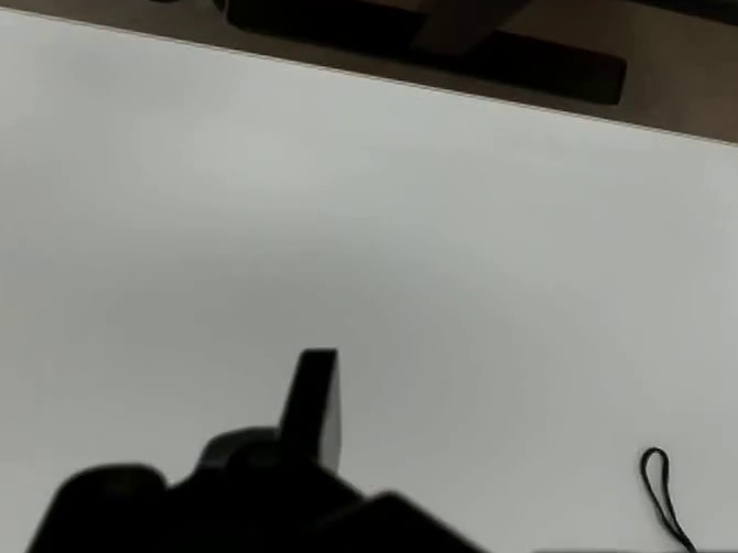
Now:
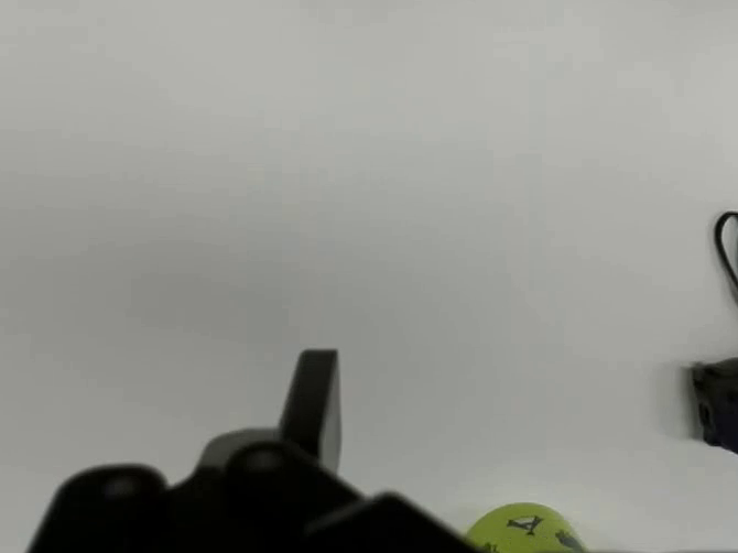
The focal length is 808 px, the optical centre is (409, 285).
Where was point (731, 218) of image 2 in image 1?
[655, 453]
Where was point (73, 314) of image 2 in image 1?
hidden
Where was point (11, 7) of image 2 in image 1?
[42, 280]
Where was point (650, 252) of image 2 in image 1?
[581, 481]
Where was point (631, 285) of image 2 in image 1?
[565, 510]
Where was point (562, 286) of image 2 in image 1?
[502, 510]
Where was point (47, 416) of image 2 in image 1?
out of view
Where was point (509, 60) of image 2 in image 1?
[454, 320]
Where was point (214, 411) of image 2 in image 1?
out of view
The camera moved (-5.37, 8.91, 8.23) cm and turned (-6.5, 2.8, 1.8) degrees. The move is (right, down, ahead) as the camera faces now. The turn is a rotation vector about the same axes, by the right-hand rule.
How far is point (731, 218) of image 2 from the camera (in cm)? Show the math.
Same point in image 1: (655, 453)
Lens distortion: small
Without the rotation = (655, 453) rotated by (6.5, -2.8, -1.8) degrees = (612, 351)
Shift in y = 351 - 218 = 133 px
Pixels from centre = 351 - 285 = 66 px
Depth = (focal length * move down - pixels from centre * move ahead) / shift = (808 * 8.91 - 66 * 8.23) / 133 = (7199.28 - 543.18) / 133 = 6656.1 / 133 = 50.0 cm
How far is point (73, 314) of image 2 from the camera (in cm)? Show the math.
Same point in image 1: hidden, so can't triangulate
Estimated depth: about 45.5 cm
